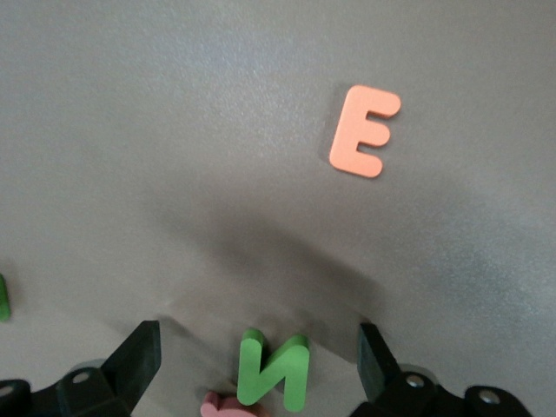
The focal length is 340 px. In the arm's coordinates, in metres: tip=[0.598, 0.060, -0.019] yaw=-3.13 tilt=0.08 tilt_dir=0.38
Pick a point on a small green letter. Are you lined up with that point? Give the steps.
Small green letter: at (287, 364)
Where the gripper would land: (259, 339)
Error right in the picture ≈ 0.015 m
Error up in the picture ≈ 0.000 m
Picture right, in the arm's axes = (cos(yaw), sin(yaw)) = (cos(-3.13), sin(-3.13)) = (-1.000, -0.012)
Picture up, in the arm's axes = (-sin(yaw), cos(yaw)) = (0.012, -1.000)
Move = error right × picture right + error up × picture up = 0.015 × (-1.000, -0.012) + 0.000 × (0.012, -1.000) = (-0.015, 0.000) m
New position = tip + move = (0.598, 0.060) + (-0.015, 0.000) = (0.583, 0.060) m
Distance to move = √((-0.015)² + 0.000²) = 0.015 m
Lined up (within 0.02 m)? 0.015 < 0.02, so yes
